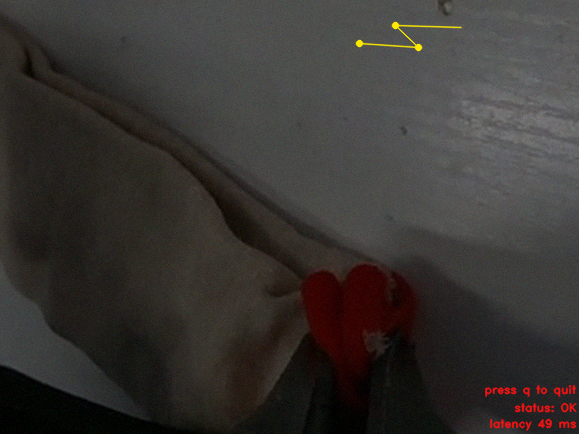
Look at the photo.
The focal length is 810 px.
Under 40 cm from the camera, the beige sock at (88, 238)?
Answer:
Yes.
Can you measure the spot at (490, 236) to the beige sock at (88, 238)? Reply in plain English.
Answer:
The 3D distance between the spot at (490, 236) and the beige sock at (88, 238) comes to 11.1 cm.
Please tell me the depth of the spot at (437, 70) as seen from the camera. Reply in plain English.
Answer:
From where the picture was taken, the spot at (437, 70) is about 12.9 cm away.
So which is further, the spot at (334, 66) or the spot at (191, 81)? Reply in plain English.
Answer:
Of the two, the spot at (334, 66) and the spot at (191, 81), the farther is the spot at (191, 81).
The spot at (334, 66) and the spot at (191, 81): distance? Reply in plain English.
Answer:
Measured point to point, the spot at (334, 66) and the spot at (191, 81) are 4.2 cm apart.
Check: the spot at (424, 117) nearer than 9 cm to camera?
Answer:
No.
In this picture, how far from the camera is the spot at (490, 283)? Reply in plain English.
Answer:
The spot at (490, 283) sits 13.4 cm from the camera.
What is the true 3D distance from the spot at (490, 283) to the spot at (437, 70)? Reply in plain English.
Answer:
A straight line from the spot at (490, 283) to the spot at (437, 70) would be 3.7 cm long.
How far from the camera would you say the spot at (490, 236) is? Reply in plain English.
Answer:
The spot at (490, 236) appears at a camera distance of 13.1 cm.
